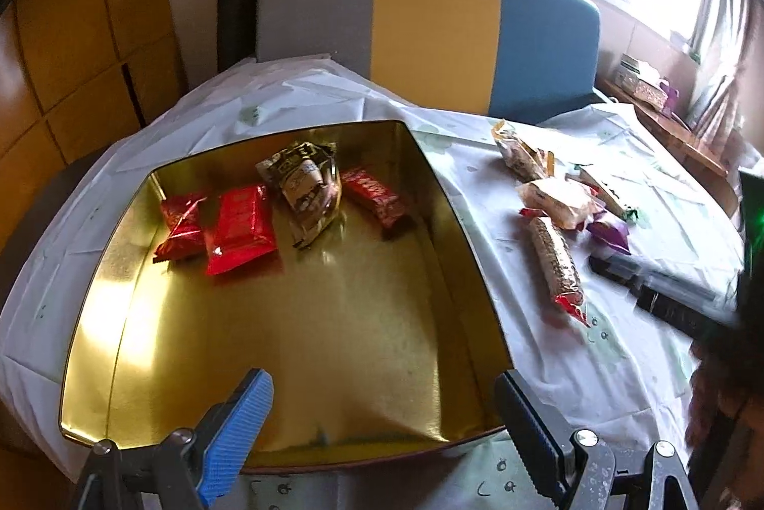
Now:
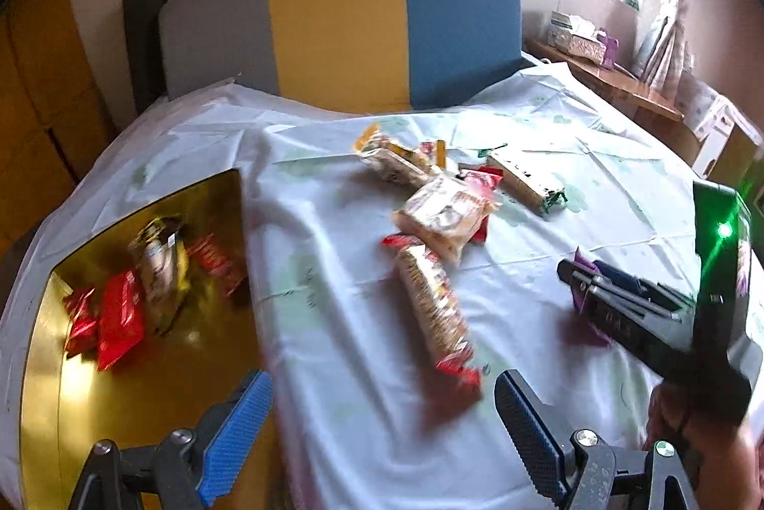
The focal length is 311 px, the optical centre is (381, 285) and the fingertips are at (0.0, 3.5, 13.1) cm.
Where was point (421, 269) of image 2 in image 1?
[549, 233]
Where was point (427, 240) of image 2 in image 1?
[551, 215]
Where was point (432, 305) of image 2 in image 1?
[558, 260]
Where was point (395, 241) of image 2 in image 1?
[529, 211]
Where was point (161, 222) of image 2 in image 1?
[312, 148]
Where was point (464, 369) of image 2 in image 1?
[581, 315]
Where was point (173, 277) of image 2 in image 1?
[333, 194]
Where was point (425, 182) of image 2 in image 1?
[541, 178]
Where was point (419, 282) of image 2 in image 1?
[547, 242]
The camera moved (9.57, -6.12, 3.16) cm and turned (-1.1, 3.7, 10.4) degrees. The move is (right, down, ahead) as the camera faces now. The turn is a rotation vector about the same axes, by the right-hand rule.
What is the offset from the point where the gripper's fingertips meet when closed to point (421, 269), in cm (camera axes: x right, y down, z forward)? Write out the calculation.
Same point in image 1: (549, 233)
Lens distortion: too large to triangulate
Depth by eye ≈ 20.6 cm
Right of the camera = (x - centre x) × depth / focal length = (421 - 381) × 20.6 / 311 = 2.6 cm
Down from the camera = (y - centre y) × depth / focal length = (269 - 285) × 20.6 / 311 = -1.1 cm
Offset = (right, down, depth) - fingertips = (2.6, -1.1, 20.6) - (0.0, 3.5, 13.1) = (2.6, -4.6, 7.5) cm
Would closing now pinch that exact spot? no
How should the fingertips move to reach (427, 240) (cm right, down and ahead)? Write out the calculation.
Same point in image 1: (551, 215)
Lens distortion: too large to triangulate
Depth by eye ≈ 23.6 cm
Right of the camera = (x - centre x) × depth / focal length = (427 - 381) × 23.6 / 311 = 3.5 cm
Down from the camera = (y - centre y) × depth / focal length = (240 - 285) × 23.6 / 311 = -3.4 cm
Offset = (right, down, depth) - fingertips = (3.5, -3.4, 23.6) - (0.0, 3.5, 13.1) = (3.5, -6.9, 10.5) cm
Would closing now pinch that exact spot? no
